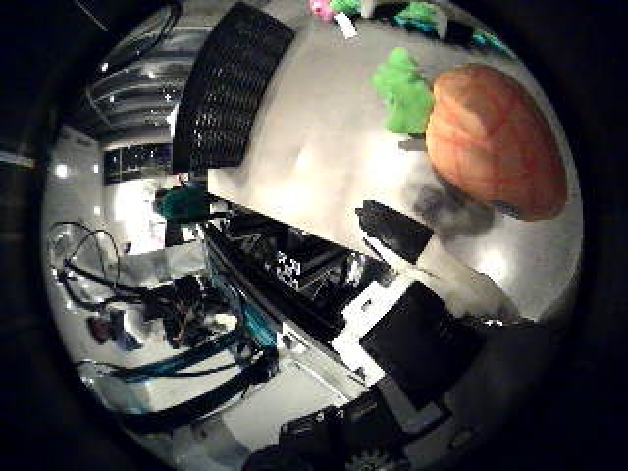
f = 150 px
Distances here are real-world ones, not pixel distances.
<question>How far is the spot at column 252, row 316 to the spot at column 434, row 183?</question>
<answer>The distance is about 332 mm.</answer>
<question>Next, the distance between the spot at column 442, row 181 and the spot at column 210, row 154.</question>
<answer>326 mm or so.</answer>
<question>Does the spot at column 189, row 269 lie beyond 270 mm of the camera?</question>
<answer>Yes.</answer>
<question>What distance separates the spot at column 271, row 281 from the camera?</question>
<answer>Maybe 223 mm.</answer>
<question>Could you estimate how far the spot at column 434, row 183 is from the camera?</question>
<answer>Somewhere near 91 mm.</answer>
